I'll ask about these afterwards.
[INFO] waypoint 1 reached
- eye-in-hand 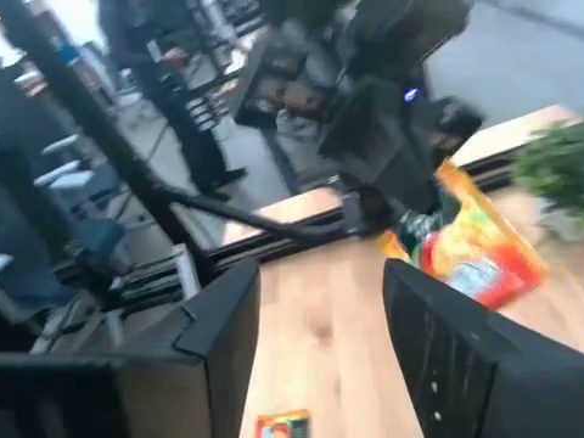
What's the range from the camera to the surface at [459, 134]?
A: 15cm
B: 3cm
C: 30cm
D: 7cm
C

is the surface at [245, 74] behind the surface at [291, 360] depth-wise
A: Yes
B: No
B

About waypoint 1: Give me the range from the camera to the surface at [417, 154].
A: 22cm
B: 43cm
A

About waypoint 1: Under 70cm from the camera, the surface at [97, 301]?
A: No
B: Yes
A

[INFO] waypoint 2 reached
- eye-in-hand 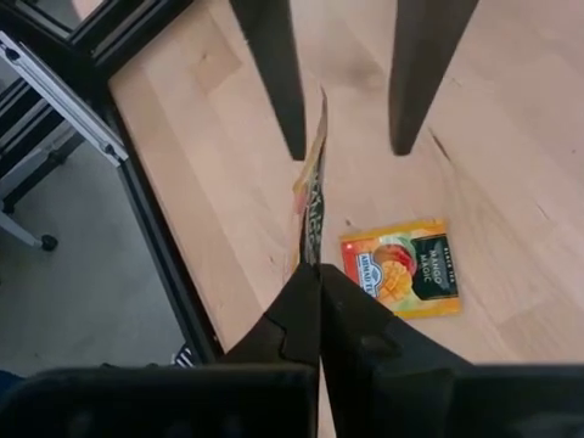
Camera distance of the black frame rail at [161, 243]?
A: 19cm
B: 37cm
B

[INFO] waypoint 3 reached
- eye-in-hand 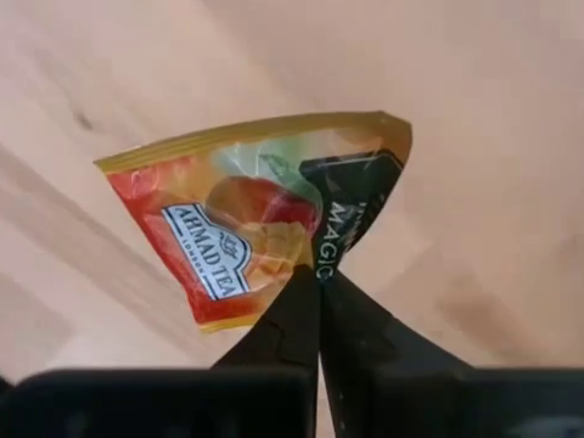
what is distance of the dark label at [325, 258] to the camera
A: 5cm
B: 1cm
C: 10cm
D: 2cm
C

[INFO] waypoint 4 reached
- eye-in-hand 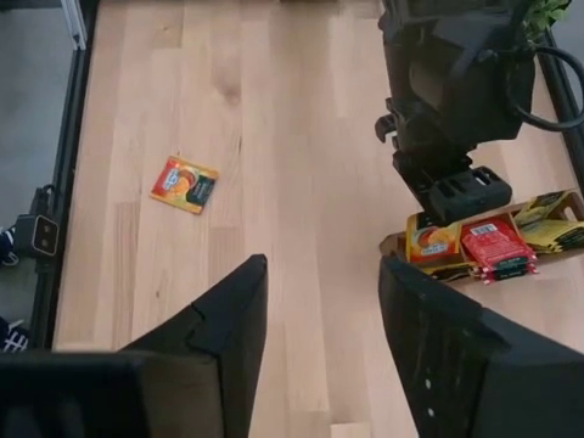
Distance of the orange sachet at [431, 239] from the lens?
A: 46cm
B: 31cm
A

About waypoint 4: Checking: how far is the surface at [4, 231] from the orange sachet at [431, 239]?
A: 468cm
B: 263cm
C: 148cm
C

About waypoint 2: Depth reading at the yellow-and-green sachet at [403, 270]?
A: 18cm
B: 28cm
B

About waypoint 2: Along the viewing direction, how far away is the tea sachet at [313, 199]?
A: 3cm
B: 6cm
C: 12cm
C

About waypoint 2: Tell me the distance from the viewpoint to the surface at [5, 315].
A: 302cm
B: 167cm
B

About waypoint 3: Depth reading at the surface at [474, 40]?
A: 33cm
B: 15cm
B

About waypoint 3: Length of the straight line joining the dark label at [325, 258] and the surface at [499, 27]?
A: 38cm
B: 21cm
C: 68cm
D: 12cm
D

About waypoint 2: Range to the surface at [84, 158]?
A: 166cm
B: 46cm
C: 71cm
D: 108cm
A

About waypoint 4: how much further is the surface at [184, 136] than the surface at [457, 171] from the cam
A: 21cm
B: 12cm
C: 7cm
A

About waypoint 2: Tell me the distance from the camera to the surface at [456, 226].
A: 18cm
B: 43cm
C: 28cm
C

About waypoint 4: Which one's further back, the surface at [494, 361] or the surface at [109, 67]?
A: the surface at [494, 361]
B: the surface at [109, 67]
B

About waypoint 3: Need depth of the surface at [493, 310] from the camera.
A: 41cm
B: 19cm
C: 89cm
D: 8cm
B

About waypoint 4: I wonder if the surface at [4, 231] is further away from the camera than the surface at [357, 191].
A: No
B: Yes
B

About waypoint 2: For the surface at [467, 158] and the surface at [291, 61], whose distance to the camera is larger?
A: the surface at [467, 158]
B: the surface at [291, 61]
A

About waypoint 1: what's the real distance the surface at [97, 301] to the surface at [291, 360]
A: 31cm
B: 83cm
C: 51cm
C

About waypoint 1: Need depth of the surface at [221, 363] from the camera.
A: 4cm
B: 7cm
B

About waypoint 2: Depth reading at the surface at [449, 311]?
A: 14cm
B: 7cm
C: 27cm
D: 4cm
C

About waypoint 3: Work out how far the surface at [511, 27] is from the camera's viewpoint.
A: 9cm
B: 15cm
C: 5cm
B

